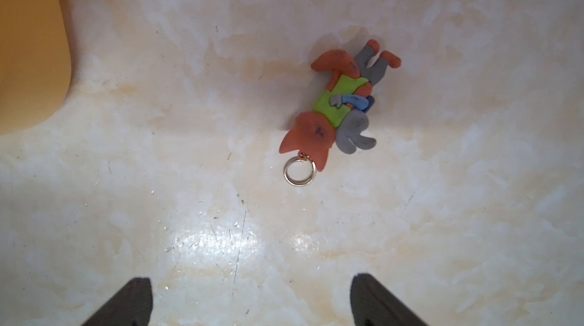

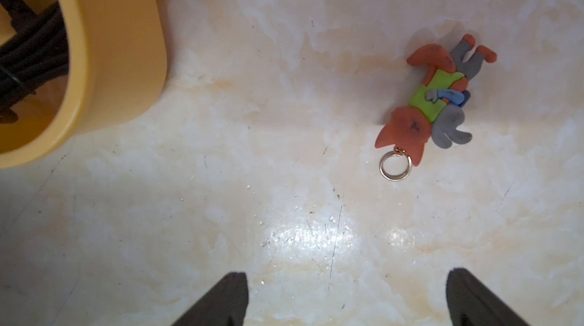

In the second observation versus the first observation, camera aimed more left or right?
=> left
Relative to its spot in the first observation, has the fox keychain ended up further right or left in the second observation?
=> right
